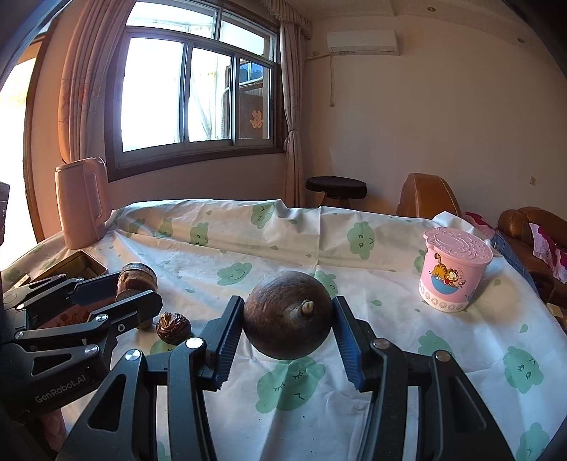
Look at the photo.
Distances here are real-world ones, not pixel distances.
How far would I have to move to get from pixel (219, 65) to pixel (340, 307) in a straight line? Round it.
Best guess: 209 centimetres.

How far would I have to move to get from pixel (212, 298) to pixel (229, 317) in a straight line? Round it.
Best guess: 17 centimetres.

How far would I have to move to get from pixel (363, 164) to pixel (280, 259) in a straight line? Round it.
Best guess: 219 centimetres.

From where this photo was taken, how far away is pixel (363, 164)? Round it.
Somewhere near 215 centimetres.

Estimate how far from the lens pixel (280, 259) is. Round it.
Close to 34 centimetres.

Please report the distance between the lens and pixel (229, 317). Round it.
About 10 centimetres.

